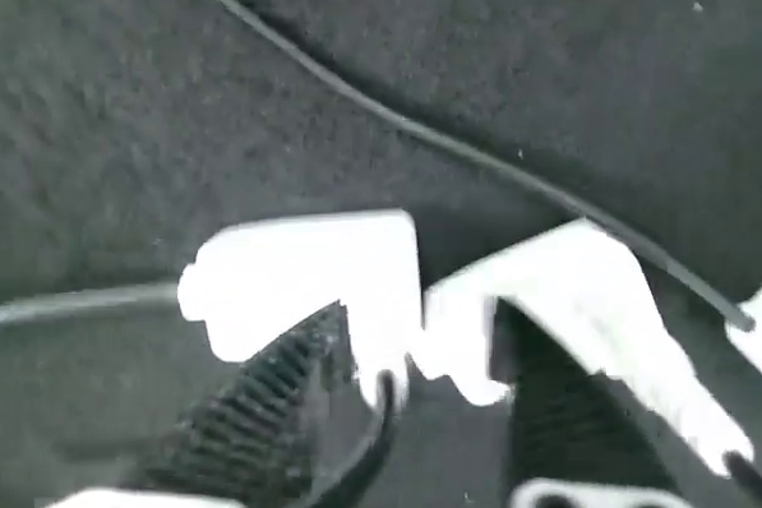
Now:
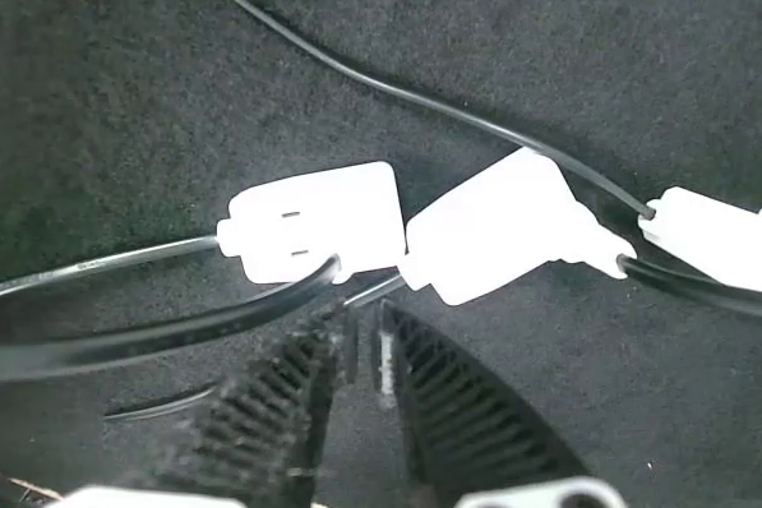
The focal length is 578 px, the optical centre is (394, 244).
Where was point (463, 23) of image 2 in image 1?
[531, 49]
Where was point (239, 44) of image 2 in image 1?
[219, 52]
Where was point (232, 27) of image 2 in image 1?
[211, 30]
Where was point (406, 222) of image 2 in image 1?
[425, 288]
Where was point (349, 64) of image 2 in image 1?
[366, 90]
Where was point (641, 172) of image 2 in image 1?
[732, 254]
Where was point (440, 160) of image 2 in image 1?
[477, 218]
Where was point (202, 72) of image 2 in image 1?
[169, 83]
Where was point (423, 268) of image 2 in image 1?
[441, 358]
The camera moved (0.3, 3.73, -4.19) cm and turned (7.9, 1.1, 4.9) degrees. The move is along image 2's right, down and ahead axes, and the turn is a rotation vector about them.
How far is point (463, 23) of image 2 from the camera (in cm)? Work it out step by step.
Match in image 1: (531, 49)
Lens distortion: small
Without the rotation = (531, 49) rotated by (-7.9, -1.1, -4.9) degrees = (501, 125)
Disparity in y = 125 - 23 = 102 px
Pixels from centre = 125 - 244 = -119 px
Depth = (focal length × move down - pixels from centre × move ahead) / disparity = (578 × 3.73 - (-119) × (-4.19)) / 102 = (2155.94 - 498.61) / 102 = 1657.33 / 102 = 16.2 cm
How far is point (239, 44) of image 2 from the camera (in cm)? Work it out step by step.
Match in image 1: (219, 52)
Lens distortion: small
Without the rotation = (219, 52) rotated by (-7.9, -1.1, -4.9) degrees = (201, 152)
Disparity in y = 152 - 44 = 108 px
Pixels from centre = 152 - 244 = -92 px
Depth = (focal length × move down - pixels from centre × move ahead) / disparity = (578 × 3.73 - (-92) × (-4.19)) / 108 = (2155.94 - 385.48) / 108 = 1770.46 / 108 = 16.4 cm
